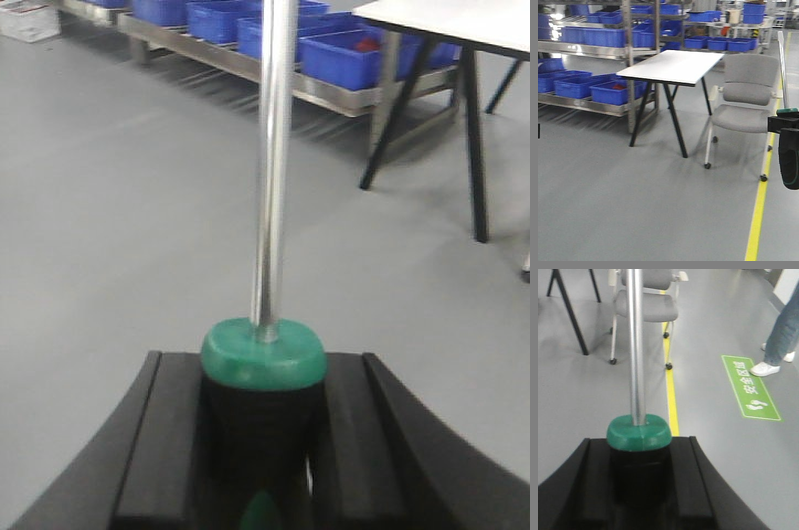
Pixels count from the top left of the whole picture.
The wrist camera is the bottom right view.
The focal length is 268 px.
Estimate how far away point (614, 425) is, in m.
0.108
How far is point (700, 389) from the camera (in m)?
1.969
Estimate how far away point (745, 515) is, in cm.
7.1
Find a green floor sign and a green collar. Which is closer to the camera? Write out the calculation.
Green floor sign: at (751, 386), depth ~ 207.6 cm
Green collar: at (638, 432), depth ~ 10.3 cm
Comparison: 10.3 < 207.6
Closer to the camera: green collar
